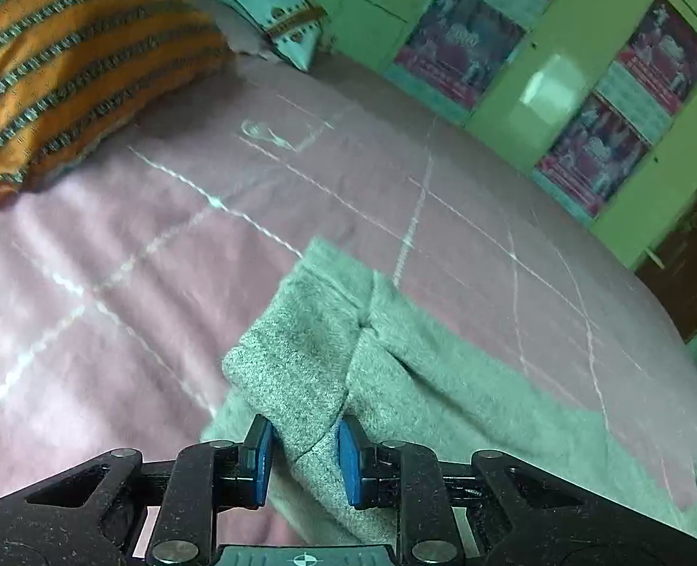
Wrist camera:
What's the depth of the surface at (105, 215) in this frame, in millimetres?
235
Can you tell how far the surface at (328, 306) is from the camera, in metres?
0.21
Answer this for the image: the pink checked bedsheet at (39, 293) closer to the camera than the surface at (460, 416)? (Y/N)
Y
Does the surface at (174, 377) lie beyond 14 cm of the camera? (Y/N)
Y
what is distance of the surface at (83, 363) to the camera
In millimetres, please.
158
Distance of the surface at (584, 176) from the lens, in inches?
70
